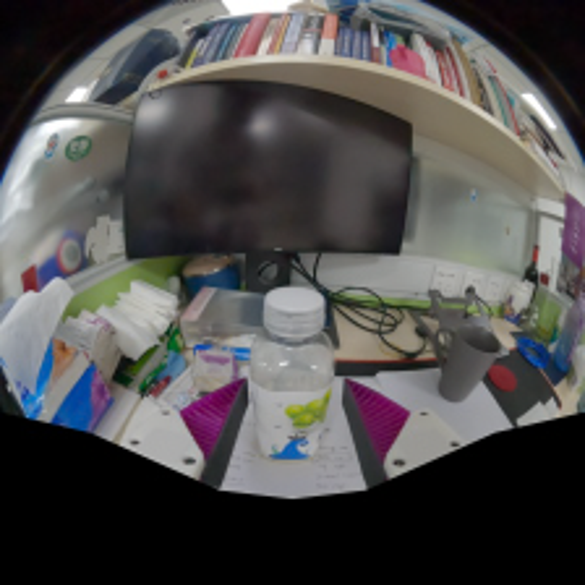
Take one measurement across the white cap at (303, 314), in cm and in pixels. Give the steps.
Real size ≈ 3.8 cm
Edge pixels: (265, 314), (325, 314)
Size in pixels = 325 - 265 = 60 px
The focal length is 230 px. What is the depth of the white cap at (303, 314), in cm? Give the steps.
Distance from the camera = focal length * real size / size in pixels = 230 * 3.8 / 60 = 14.6 cm
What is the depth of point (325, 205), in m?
0.389
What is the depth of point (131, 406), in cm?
21.7
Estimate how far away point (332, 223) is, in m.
0.407
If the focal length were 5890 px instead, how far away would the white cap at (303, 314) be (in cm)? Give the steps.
Distance from the camera = focal length * real size / size in pixels = 5890 * 3.8 / 60 = 373.0 cm
